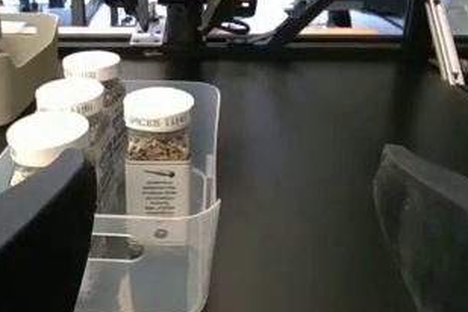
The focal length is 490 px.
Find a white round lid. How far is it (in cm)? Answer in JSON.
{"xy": [156, 105], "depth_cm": 31.5}
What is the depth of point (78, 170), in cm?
9.2
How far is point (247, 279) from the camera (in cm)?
31.4
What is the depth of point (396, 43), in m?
0.743
